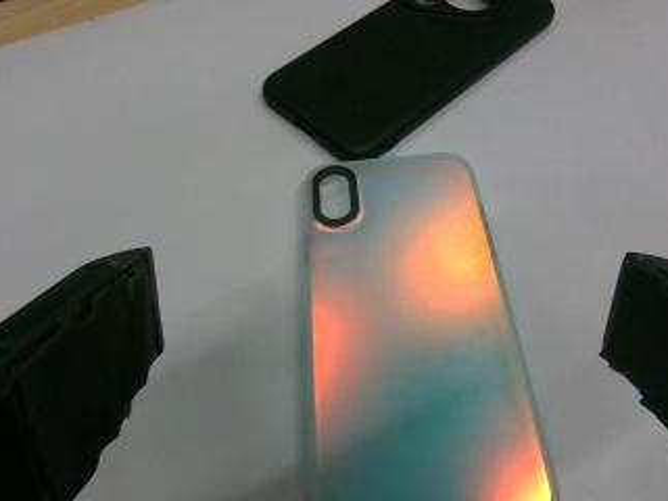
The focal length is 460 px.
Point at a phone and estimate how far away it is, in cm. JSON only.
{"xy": [424, 428], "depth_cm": 14.8}
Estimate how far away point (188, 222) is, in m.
0.202
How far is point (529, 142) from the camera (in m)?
0.215
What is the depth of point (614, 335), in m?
0.087
